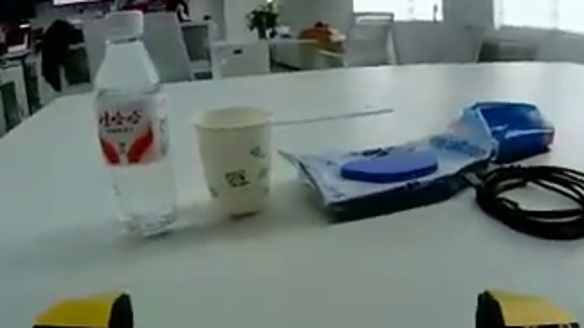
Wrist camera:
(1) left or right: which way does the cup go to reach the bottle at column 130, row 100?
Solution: left
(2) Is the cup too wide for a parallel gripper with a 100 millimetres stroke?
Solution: no
